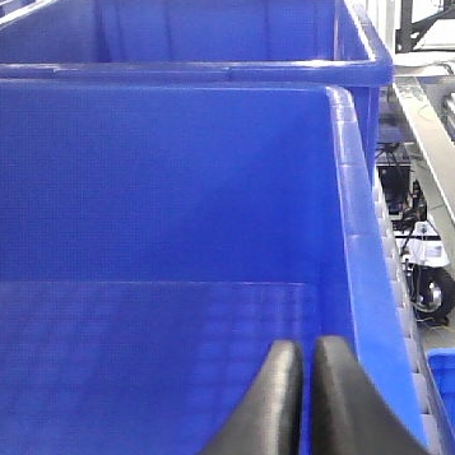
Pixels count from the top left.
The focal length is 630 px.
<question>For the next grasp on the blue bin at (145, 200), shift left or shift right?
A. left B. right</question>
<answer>A</answer>
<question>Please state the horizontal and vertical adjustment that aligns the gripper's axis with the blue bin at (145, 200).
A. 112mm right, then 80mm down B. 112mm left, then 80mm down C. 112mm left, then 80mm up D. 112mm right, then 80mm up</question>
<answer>B</answer>
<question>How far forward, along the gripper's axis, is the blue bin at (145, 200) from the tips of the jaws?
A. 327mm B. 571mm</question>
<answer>A</answer>
